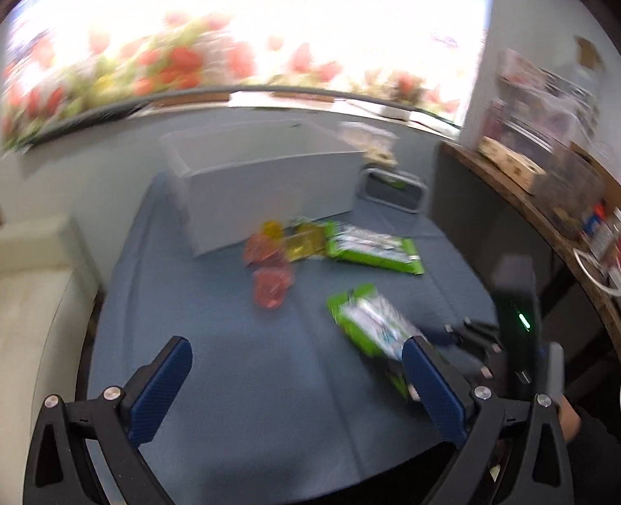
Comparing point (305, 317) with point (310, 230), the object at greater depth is point (310, 230).
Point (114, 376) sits one hundred seventy-eight millimetres from the camera.
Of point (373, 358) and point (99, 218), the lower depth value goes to point (373, 358).
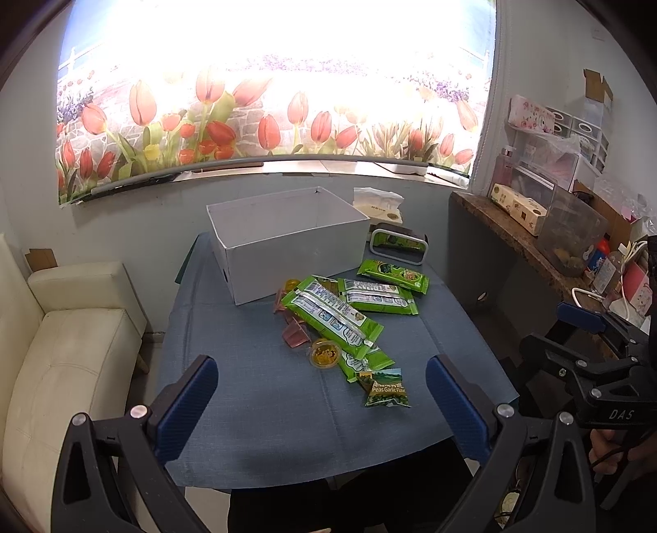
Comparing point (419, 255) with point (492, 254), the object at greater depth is point (492, 254).
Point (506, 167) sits seven hundred seventeen millimetres from the camera.
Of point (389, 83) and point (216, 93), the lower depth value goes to point (216, 93).
